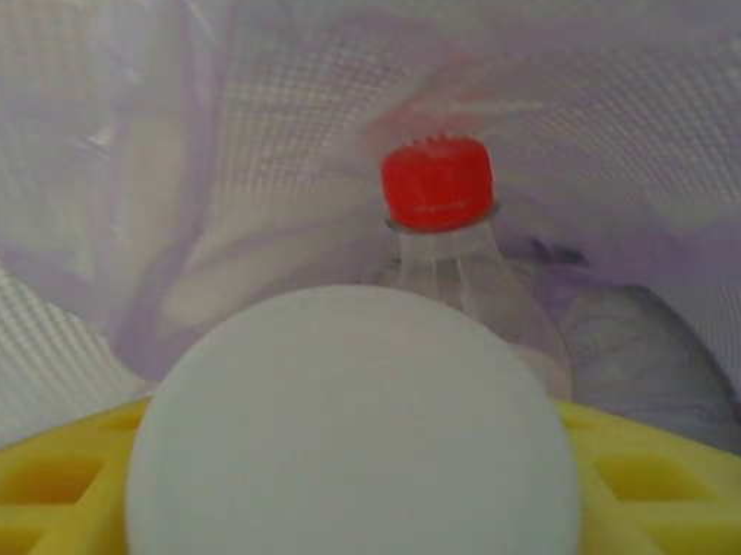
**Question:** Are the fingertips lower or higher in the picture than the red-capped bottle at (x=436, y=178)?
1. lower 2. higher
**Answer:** 1

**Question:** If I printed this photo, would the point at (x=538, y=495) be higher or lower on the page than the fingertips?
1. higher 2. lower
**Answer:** 2

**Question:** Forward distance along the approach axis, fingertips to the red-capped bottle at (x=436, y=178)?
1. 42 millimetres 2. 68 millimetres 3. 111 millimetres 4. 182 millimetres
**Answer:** 2

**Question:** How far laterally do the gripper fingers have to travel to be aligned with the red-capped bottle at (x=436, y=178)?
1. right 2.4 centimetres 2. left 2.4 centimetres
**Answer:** 1

